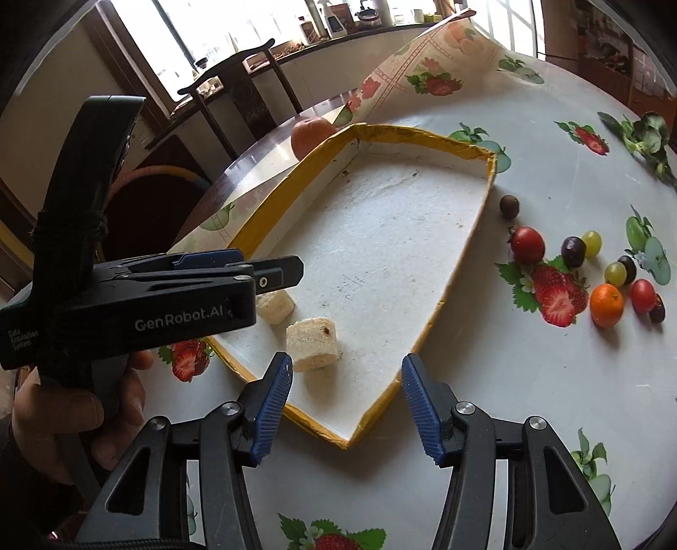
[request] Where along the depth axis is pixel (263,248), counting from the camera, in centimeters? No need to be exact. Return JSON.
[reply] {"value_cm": 26}
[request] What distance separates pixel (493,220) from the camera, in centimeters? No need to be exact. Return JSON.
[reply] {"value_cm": 21}
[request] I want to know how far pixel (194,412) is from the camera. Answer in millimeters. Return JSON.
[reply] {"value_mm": 210}
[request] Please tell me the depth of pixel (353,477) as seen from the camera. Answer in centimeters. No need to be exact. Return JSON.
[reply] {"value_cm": 14}
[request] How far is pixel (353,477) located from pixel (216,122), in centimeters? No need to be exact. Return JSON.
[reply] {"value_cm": 121}
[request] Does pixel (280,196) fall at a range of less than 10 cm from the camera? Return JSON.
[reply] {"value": false}
